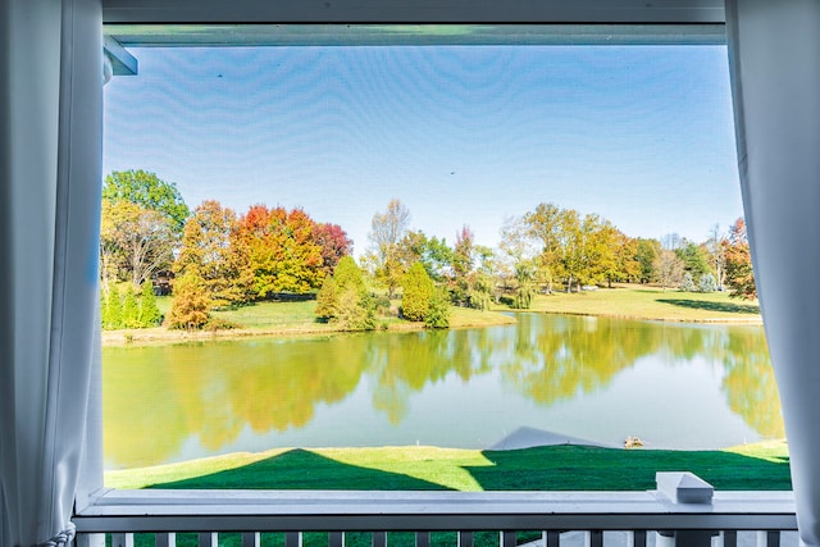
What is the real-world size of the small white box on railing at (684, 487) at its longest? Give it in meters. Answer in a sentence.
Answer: The estimate for the length of the small white box on railing at (684, 487) is 0.14 m.
